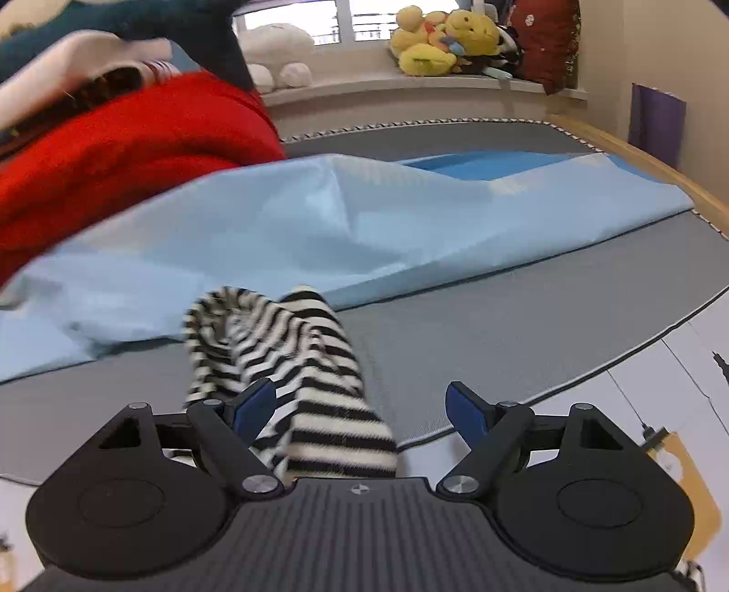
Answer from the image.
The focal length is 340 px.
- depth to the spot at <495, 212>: 39.2 cm
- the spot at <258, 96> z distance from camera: 50.3 cm
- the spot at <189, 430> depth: 7.9 cm
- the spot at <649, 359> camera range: 23.0 cm
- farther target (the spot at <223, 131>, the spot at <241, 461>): The spot at <223, 131>
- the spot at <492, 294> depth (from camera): 32.0 cm
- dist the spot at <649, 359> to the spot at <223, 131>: 51.3 cm
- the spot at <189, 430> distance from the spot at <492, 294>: 30.2 cm
